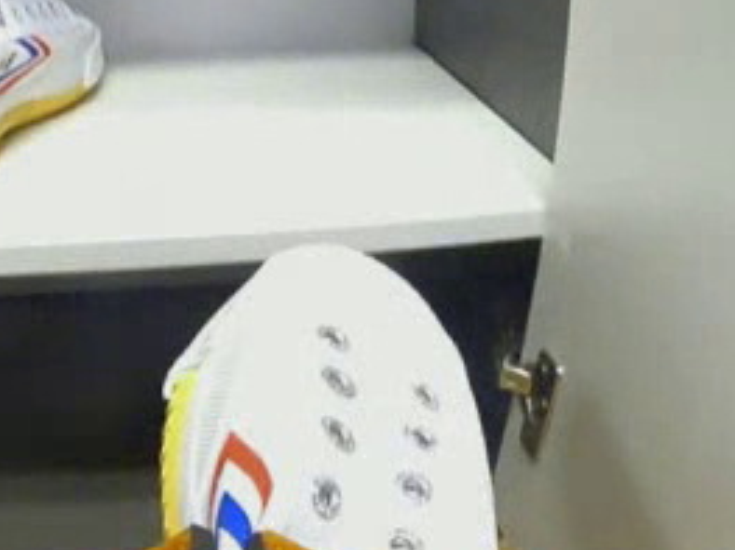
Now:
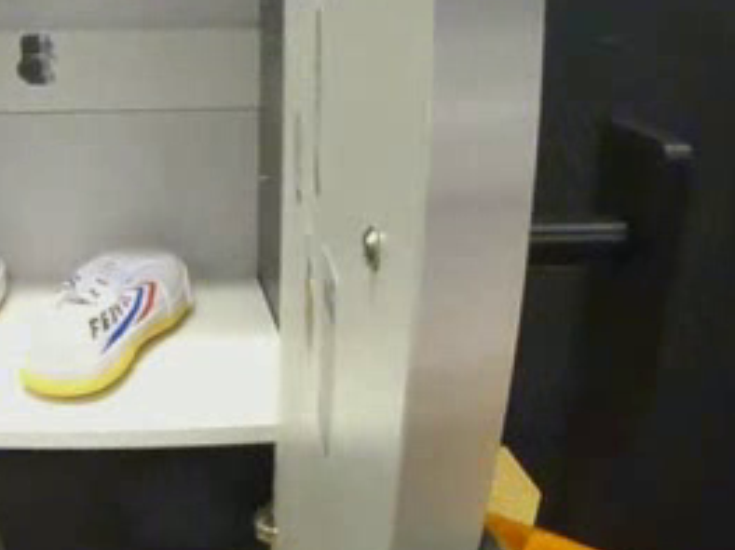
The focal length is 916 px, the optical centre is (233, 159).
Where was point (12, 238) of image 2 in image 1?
out of view
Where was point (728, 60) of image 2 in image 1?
out of view
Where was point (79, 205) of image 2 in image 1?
out of view
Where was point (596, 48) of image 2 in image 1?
out of view
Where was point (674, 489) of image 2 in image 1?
out of view
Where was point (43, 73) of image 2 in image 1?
out of view
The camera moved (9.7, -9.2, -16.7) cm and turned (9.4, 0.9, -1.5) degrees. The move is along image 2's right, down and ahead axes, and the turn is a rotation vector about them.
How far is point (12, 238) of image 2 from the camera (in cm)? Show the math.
In image 1: out of view, so can't triangulate
Depth by eye: about 76.2 cm
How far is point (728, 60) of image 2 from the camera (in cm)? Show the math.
In image 1: out of view, so can't triangulate
Depth by eye: about 97.6 cm
